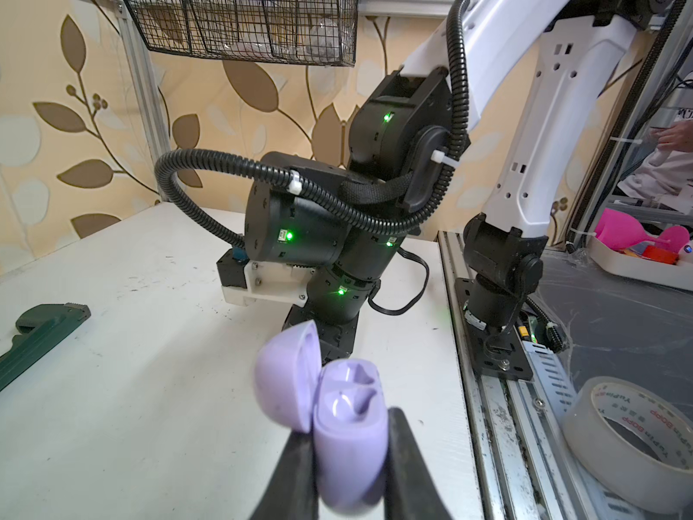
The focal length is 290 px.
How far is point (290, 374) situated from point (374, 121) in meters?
0.185

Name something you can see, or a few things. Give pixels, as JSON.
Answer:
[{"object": "lavender charging case", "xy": [342, 387]}]

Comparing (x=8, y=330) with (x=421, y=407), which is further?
(x=8, y=330)

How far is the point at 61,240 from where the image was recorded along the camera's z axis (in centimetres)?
57.3

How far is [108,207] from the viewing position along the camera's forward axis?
0.655 meters

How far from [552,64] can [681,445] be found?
34.6cm

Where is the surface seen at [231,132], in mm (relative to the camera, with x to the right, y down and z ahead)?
(-282, -293, 718)

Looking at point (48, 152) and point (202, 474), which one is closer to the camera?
point (202, 474)

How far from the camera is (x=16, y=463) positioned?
25.3cm

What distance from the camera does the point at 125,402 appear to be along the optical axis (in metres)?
0.303

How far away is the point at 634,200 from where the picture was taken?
94.9 cm

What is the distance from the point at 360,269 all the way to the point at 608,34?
10.84 inches

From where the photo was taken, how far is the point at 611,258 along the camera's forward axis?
555 millimetres

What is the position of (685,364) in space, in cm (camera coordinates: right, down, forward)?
(45.6, 13.2, 38.1)

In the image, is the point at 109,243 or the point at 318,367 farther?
the point at 109,243

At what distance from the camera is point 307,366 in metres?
0.087

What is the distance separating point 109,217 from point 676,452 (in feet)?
3.139

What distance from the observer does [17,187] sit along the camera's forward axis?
1.635 ft
